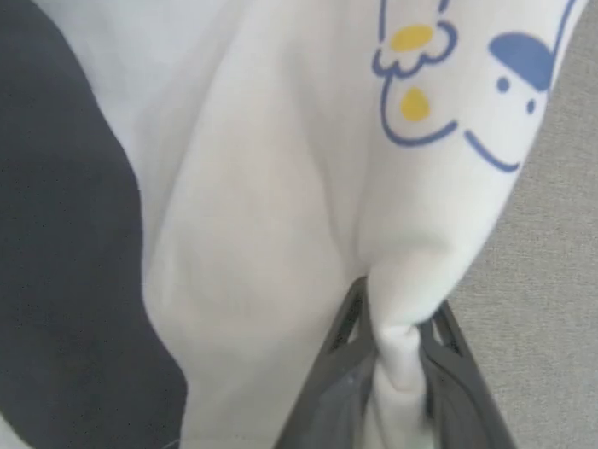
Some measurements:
Depth reading at the point at (304, 82), in cm? Round it. Tell me briefly.
Its depth is about 12 cm.

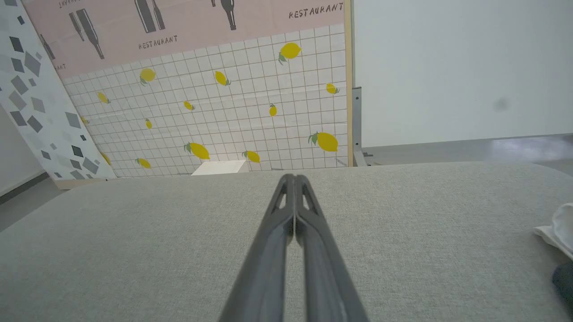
Depth reading at the point at (239, 127), in cm? Round it. Tell me briefly.
Its depth is about 96 cm.

